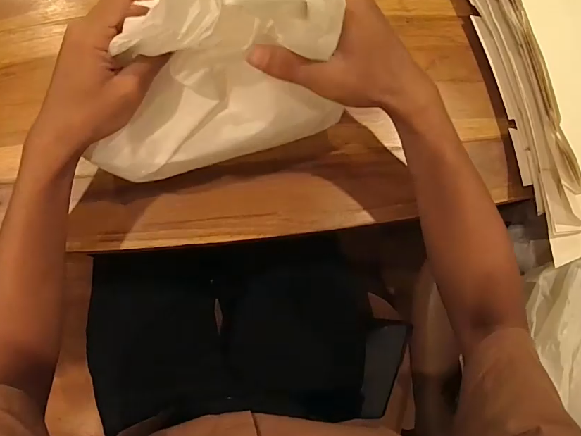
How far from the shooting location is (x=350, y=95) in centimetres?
27.7

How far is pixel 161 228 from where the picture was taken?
36.0 centimetres

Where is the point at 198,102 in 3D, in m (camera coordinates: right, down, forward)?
(-0.065, -0.083, 0.299)

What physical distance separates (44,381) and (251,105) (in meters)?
0.29

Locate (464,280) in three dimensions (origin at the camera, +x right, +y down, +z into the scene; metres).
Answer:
(0.145, 0.054, 0.337)

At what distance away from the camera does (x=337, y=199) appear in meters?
0.38

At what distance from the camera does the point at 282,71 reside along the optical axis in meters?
0.26

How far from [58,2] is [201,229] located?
0.30 m

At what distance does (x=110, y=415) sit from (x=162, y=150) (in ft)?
1.45

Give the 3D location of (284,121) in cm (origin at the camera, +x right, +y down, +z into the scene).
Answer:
(-0.4, -7.0, 31.4)

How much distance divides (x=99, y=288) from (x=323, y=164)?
386mm

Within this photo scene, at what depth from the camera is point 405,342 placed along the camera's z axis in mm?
678

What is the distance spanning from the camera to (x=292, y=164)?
1.276 feet

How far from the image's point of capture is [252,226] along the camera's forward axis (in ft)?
1.23

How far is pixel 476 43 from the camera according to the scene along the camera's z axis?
1.375 ft

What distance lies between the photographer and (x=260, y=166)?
1.251 ft
